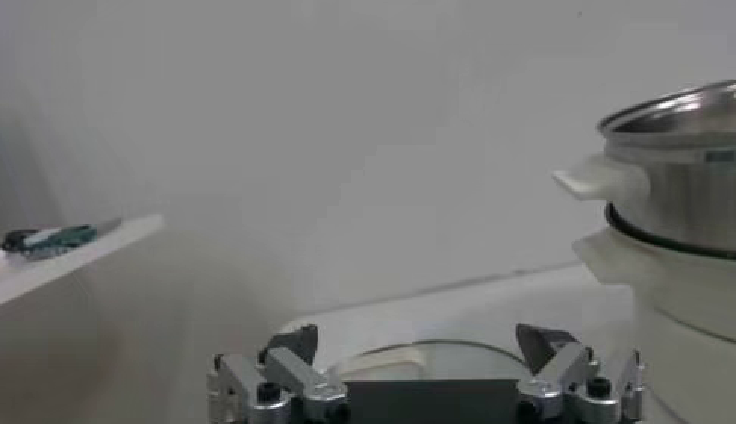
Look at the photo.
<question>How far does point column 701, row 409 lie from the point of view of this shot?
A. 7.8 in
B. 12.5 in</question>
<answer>B</answer>
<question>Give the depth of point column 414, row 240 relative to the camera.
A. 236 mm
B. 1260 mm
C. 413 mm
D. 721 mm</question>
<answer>D</answer>
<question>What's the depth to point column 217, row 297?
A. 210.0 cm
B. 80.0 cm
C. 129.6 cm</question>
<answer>B</answer>
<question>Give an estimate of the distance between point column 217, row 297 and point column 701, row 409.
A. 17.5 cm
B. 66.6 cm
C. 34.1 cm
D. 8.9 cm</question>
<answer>B</answer>
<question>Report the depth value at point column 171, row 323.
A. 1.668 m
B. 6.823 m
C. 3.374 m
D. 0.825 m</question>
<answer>D</answer>
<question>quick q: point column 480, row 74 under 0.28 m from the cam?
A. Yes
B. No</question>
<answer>B</answer>
